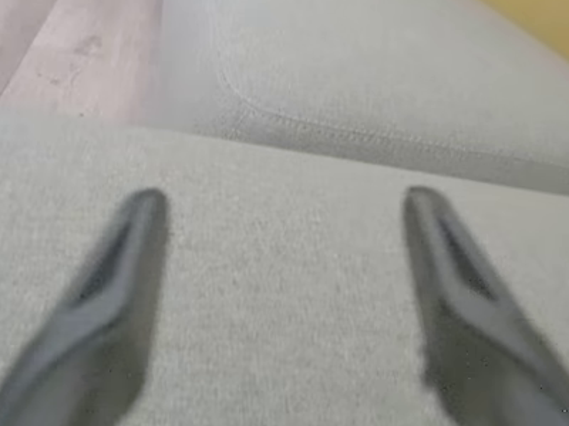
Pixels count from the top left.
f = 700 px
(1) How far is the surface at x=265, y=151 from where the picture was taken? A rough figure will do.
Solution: 43 centimetres
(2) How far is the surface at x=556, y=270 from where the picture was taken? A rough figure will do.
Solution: 37 centimetres
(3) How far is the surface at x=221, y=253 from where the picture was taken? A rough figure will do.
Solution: 31 centimetres
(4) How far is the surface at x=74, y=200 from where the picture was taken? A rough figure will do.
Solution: 32 centimetres
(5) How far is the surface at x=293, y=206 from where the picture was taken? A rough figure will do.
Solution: 37 centimetres
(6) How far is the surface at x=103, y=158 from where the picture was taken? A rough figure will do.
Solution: 37 centimetres
